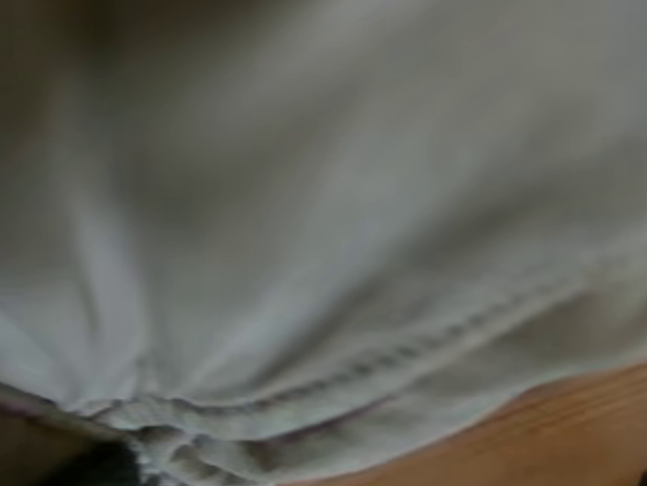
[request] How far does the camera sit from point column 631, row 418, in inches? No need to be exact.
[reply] 9 in.
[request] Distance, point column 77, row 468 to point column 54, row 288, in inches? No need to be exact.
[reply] 1 in.
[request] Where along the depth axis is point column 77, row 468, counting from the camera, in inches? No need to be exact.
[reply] 3 in.
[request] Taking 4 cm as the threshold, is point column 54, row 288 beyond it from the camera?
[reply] Yes.
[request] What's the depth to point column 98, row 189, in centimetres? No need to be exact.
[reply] 8 cm.
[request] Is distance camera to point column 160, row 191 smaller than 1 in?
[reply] No.
